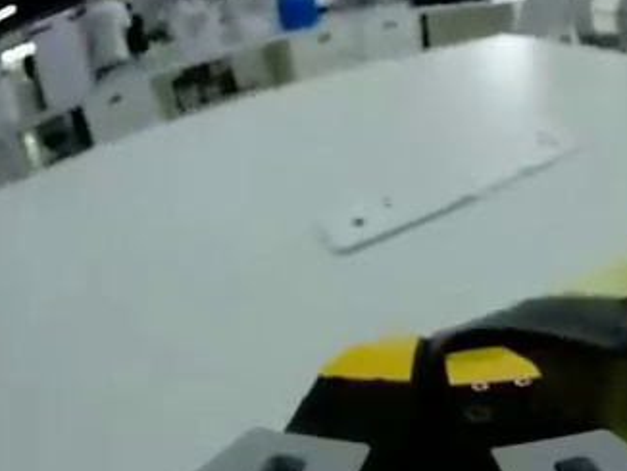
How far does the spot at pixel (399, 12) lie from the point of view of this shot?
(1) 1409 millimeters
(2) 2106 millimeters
(2)
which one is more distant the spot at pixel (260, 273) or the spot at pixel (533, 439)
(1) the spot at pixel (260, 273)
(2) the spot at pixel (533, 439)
(1)
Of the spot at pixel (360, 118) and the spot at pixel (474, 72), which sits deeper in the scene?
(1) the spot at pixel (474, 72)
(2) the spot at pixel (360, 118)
(1)
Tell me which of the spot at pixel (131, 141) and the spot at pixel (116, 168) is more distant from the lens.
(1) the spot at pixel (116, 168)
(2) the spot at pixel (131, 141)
(2)
